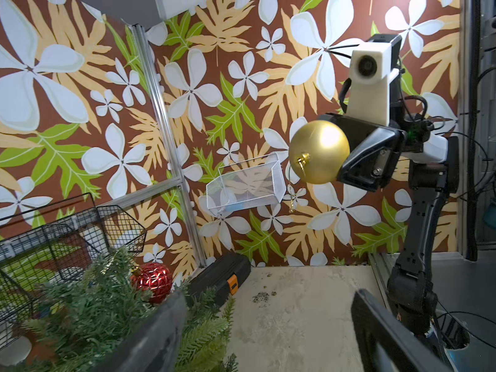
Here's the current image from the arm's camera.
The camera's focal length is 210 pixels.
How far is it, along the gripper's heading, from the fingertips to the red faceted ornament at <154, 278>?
about 13.1 cm
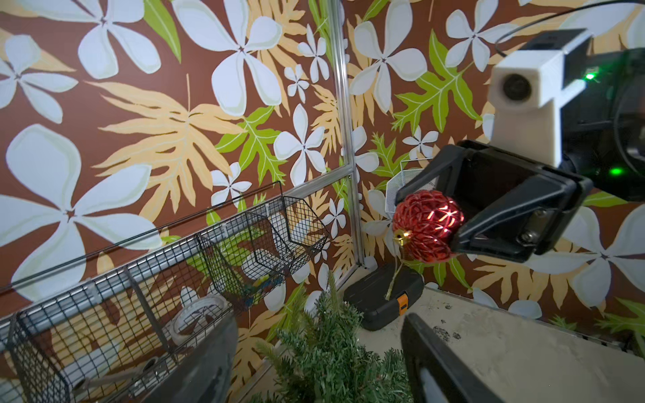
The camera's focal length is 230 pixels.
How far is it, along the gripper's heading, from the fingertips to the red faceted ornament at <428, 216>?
about 7.9 cm
